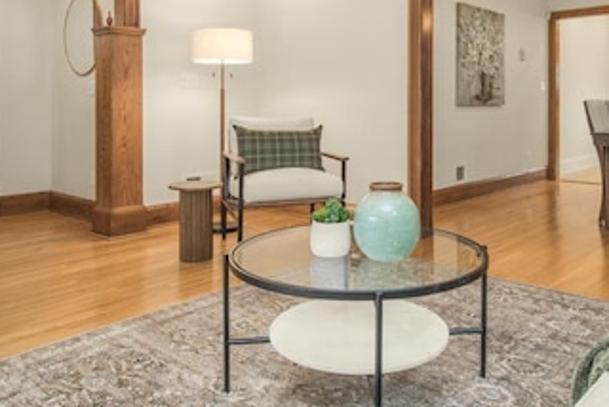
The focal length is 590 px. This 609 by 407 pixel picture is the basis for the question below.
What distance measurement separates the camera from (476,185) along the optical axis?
5.82 m

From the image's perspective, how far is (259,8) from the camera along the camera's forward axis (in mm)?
5139

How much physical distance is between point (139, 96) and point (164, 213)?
928mm

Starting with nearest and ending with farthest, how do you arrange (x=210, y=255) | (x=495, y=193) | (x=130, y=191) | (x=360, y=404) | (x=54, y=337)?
1. (x=360, y=404)
2. (x=54, y=337)
3. (x=210, y=255)
4. (x=130, y=191)
5. (x=495, y=193)

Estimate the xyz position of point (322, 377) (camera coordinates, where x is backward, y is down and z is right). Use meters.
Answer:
(-2.07, 0.58, 0.07)

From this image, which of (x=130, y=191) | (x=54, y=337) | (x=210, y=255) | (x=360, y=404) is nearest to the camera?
(x=360, y=404)

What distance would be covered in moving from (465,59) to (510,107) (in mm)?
1088

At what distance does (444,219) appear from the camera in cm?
481

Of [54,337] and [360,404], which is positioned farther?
[54,337]

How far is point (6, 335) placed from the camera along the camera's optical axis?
2.55m

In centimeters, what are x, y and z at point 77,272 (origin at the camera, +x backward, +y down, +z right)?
(-345, 37, -125)

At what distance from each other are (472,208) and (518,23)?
8.03 ft

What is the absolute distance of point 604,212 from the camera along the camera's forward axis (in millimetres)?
4328

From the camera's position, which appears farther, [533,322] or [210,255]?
[210,255]

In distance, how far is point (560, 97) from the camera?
281 inches

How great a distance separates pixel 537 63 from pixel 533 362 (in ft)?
17.9

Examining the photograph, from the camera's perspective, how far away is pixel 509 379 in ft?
6.60

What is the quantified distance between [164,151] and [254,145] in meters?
1.01

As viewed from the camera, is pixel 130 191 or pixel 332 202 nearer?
pixel 332 202

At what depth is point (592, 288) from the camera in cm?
297

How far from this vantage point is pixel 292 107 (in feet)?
16.6

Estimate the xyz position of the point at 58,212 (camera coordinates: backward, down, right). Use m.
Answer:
(-5.26, 0.05, -2.08)

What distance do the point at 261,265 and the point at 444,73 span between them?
13.1 feet
